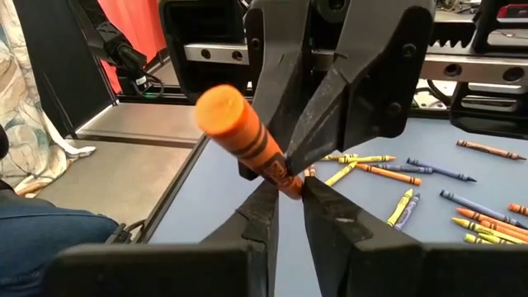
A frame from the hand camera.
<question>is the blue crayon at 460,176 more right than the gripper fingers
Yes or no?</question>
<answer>yes</answer>
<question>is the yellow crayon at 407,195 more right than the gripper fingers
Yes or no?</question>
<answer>yes</answer>
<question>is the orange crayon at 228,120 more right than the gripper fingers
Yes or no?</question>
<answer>no</answer>
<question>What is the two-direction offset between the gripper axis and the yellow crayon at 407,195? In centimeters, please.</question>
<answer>right 18.7 cm / down 13.2 cm</answer>
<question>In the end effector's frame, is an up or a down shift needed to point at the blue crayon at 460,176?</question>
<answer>down</answer>
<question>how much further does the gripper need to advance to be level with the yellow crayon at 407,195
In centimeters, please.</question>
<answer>21.9 cm</answer>
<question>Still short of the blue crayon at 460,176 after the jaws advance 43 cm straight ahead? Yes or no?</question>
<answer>no</answer>
